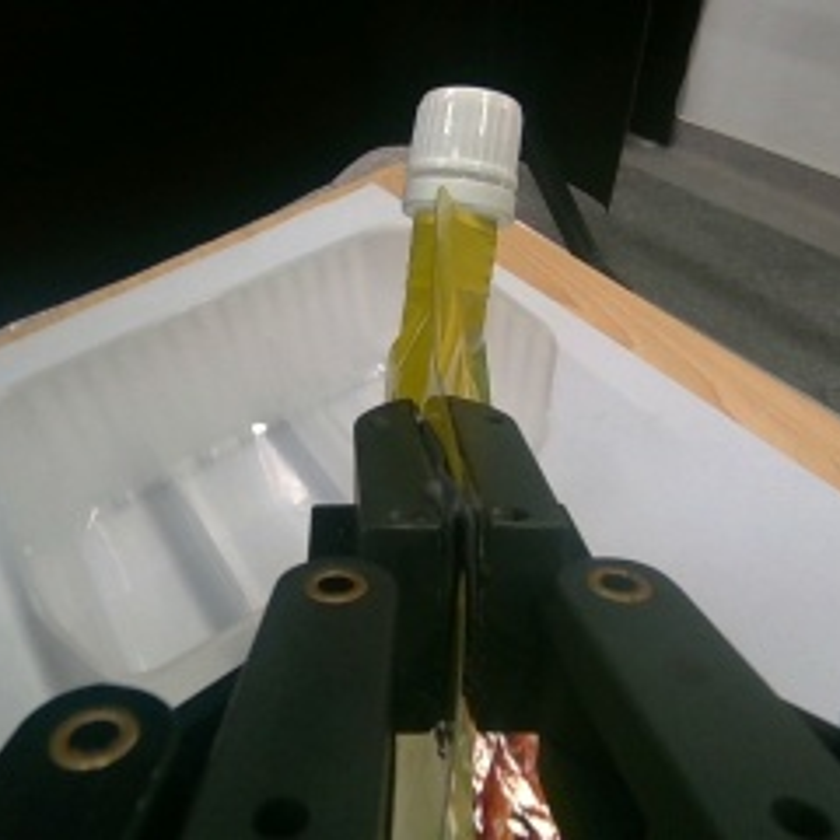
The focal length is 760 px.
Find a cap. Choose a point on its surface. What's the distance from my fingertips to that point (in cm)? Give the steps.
Where the fingertips would meet: at (422, 477), depth ~ 11.2 cm
Cap: at (470, 117), depth ~ 13.5 cm
Ahead = object depth - fingertip depth = 13.5 - 11.2 = 2.3 cm
Right of the fingertips ~ 1.1 cm
Down from the fingertips ~ -6.2 cm
Total distance = sqrt(ahead**2 + right**2 + down**2) = sqrt(2.3**2 + 1.1**2 + (-6.2)**2) = 6.7 cm
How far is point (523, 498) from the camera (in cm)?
8.2
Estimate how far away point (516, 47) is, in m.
1.417
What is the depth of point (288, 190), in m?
1.562
